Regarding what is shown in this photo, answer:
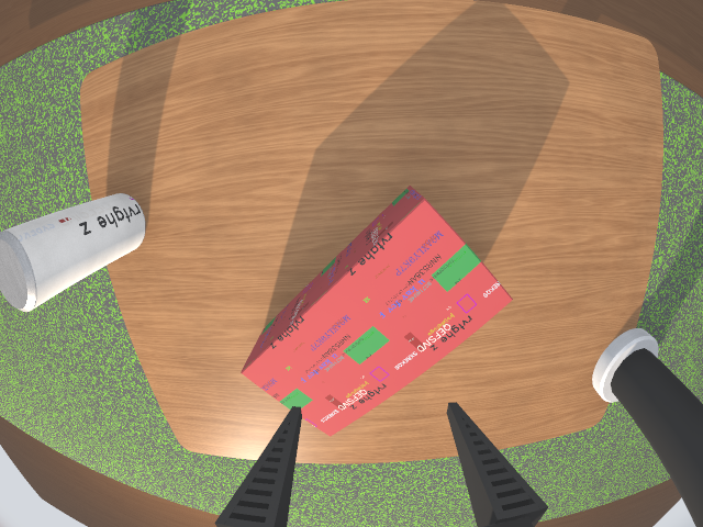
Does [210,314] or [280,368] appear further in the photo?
[210,314]

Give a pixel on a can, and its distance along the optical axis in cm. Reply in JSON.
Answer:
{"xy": [66, 247], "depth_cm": 16.0}

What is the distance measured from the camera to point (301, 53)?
207mm

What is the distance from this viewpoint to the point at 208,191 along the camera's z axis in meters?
0.244

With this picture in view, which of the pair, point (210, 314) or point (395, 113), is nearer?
point (395, 113)

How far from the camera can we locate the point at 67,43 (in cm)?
19.5

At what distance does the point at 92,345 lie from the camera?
30.6cm

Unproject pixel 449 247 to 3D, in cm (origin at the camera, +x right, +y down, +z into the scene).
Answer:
(5.5, -0.9, 18.4)

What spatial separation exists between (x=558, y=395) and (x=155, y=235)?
0.432 m

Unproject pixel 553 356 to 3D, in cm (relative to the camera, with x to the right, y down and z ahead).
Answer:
(19.8, 9.1, 28.2)

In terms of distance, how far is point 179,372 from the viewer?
0.307 meters

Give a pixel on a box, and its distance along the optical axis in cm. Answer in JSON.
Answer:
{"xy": [376, 316], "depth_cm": 20.1}

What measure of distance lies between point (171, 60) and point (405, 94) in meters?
0.186

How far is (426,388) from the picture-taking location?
0.297 m

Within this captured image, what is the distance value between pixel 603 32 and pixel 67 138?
496 mm

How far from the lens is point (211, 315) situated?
281mm

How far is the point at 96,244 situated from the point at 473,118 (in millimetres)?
284

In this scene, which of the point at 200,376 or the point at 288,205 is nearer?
the point at 288,205

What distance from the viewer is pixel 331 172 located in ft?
0.776
